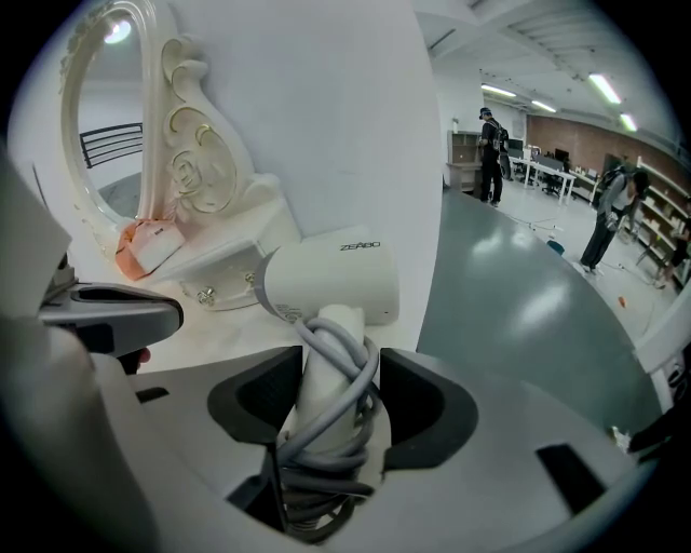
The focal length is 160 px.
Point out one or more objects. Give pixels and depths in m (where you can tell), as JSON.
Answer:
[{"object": "grey cord", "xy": [329, 432]}, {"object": "mirror", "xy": [108, 119]}, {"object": "hair dryer", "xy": [329, 280], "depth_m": 0.106}]

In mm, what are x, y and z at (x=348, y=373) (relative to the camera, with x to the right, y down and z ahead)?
(2, 54, 81)

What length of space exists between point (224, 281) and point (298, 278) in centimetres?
12.1

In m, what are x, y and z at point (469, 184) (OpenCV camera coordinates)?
(2.337, -1.678, 2.381)

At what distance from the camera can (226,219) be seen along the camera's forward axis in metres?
0.241

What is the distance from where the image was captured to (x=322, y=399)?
2.92 inches

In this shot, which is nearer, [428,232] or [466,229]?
[428,232]

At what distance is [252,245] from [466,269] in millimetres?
1573

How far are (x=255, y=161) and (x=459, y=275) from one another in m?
1.482

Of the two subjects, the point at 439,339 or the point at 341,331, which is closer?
the point at 341,331

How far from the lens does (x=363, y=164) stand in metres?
0.240

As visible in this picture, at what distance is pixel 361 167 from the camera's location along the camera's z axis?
0.243 meters

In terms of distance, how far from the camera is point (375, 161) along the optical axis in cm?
23.7

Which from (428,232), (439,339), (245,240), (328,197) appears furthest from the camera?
(439,339)

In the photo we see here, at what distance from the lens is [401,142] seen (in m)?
0.217

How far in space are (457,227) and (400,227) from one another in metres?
1.828

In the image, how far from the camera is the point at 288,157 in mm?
222

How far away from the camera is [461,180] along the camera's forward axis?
7.695 ft
